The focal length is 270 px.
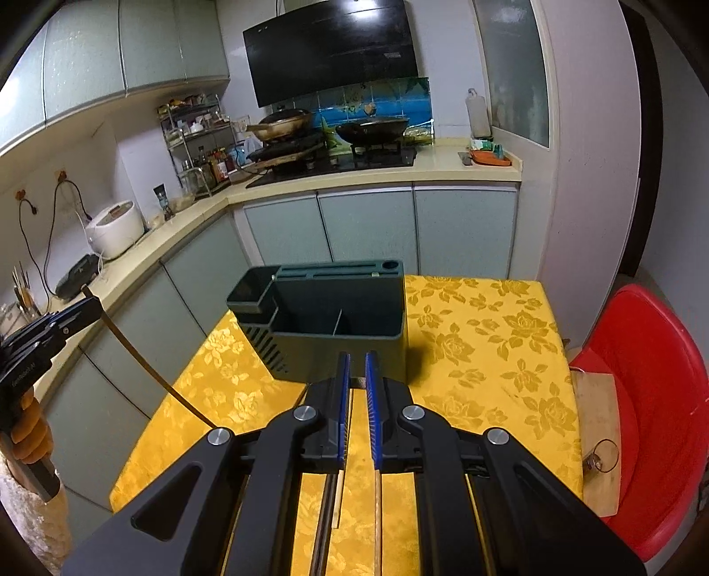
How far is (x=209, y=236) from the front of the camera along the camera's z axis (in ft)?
3.299

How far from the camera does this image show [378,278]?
28.9 centimetres

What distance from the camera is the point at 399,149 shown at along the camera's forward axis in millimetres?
1054

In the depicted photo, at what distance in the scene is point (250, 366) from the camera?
17.05 inches

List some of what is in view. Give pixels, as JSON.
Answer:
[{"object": "white rice cooker", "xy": [115, 228]}, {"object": "red plastic chair", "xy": [655, 398]}]

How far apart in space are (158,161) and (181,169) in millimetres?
158

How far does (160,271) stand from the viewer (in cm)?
77.6

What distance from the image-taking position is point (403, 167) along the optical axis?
90.1 cm

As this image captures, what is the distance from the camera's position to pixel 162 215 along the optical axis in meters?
1.018

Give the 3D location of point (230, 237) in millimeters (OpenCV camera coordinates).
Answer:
(-562, -258, 1135)

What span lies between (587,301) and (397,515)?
87.6cm

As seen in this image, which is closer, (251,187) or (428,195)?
(428,195)

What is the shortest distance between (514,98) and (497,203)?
0.423 meters

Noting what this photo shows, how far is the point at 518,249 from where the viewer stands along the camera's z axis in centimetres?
84.3

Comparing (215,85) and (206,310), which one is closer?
(206,310)

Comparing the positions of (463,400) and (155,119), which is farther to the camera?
(155,119)

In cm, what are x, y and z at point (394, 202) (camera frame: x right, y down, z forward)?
(14.5, -32.7, 93.1)

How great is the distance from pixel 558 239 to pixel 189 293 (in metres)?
1.251
